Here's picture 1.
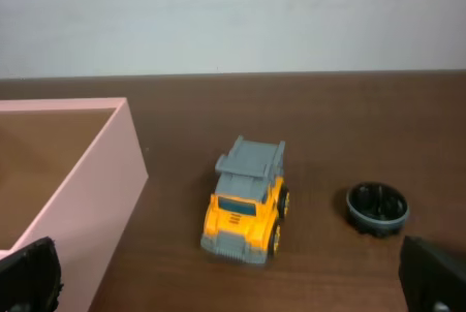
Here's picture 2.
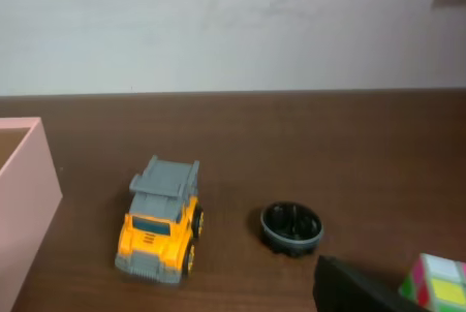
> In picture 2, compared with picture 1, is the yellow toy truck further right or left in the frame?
Left
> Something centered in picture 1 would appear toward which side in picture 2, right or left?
Left
